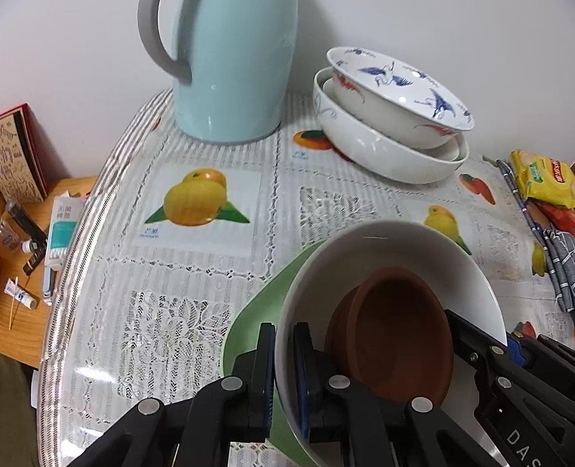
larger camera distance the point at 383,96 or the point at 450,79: the point at 450,79
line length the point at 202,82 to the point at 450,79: 36.8 centimeters
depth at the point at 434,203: 27.8 centimeters
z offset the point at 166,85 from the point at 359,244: 20.6 centimeters
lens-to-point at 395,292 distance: 11.9 centimeters
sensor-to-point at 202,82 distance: 21.1 centimeters
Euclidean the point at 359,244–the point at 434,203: 21.2 centimeters
